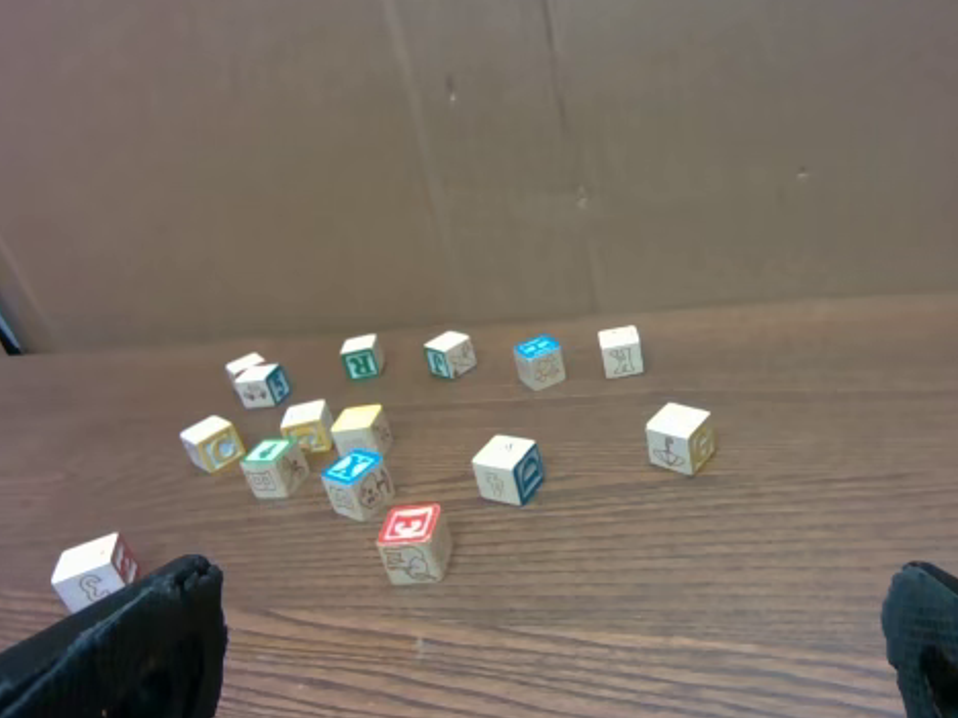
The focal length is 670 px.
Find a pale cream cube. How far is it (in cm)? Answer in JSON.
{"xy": [213, 444], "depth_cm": 50.5}
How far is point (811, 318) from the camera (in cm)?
56.2
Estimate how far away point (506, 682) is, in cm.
29.6
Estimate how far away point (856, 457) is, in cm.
38.9
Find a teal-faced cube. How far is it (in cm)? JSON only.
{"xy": [363, 354], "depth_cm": 59.9}
